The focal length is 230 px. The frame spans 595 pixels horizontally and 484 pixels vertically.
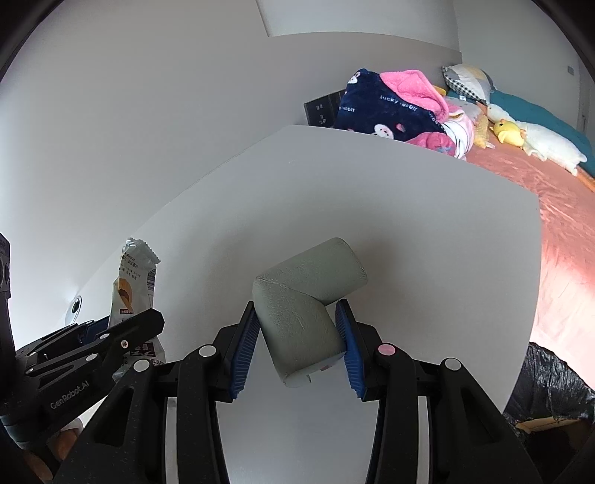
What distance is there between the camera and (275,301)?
0.106 meters

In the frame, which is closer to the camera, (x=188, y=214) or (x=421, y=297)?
(x=421, y=297)

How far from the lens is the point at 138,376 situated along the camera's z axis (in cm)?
5.6

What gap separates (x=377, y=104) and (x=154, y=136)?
1.442 ft

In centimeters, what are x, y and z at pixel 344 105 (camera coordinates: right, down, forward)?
(11.0, -33.9, 45.0)

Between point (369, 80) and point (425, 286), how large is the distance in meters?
0.476

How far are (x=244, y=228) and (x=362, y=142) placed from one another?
0.231 meters

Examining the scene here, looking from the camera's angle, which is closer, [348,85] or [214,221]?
[214,221]

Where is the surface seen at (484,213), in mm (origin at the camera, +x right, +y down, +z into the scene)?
(199, -40, 181)

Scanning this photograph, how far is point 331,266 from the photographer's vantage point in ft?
0.374

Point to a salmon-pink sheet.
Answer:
(558, 231)

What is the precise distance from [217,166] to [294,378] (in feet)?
1.298

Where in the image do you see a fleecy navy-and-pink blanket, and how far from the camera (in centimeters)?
(387, 108), 39.1 centimeters

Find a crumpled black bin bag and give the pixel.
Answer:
(550, 391)

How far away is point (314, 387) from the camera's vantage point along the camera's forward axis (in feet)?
0.427

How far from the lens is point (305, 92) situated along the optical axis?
1.411 ft

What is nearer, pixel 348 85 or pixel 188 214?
pixel 188 214

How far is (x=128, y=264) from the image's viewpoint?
0.141m

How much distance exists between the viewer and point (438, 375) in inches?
2.42

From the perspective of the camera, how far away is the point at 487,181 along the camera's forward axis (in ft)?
0.685
